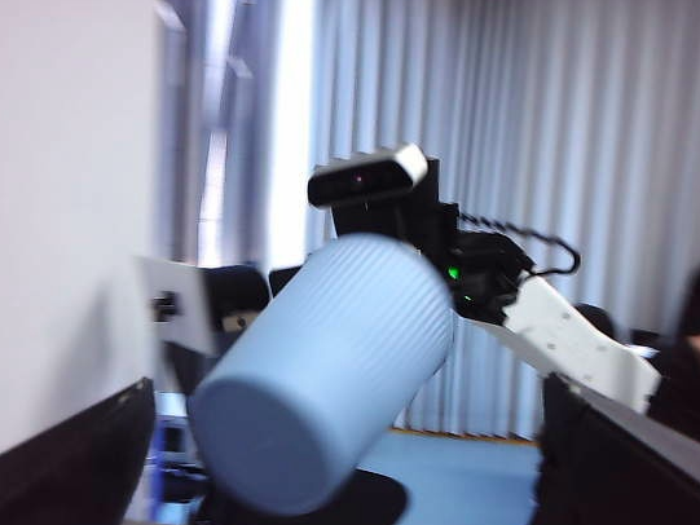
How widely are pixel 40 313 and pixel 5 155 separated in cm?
32.9

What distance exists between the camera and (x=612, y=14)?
2.79 meters

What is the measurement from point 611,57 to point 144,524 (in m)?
2.79

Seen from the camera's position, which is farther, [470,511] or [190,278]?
[470,511]

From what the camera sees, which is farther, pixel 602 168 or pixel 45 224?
pixel 602 168

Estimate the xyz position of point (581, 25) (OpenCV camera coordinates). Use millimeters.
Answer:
(1098, -1127, 2829)

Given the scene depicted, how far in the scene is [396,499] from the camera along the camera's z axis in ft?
5.98

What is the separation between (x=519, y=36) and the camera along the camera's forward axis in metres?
2.91

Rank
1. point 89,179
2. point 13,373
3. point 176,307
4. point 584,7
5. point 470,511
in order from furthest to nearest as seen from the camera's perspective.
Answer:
point 584,7
point 470,511
point 176,307
point 89,179
point 13,373

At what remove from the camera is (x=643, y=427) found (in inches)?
4.02

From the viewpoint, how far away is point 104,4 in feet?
4.06

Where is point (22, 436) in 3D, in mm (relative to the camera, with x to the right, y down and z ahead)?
(-663, 353, 1189)

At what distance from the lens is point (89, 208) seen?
1280mm

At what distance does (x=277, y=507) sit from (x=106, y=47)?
124.6 centimetres

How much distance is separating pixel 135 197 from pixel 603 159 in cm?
226.6

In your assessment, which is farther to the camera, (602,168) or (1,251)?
(602,168)

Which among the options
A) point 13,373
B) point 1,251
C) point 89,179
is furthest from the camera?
point 89,179

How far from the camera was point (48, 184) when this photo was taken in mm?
1141

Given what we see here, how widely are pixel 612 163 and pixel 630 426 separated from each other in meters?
3.04

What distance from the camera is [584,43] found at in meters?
2.83

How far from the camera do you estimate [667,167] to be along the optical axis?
2798 millimetres

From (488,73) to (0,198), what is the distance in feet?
8.10

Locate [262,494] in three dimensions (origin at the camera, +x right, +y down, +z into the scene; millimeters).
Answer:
(-40, 106, 265)
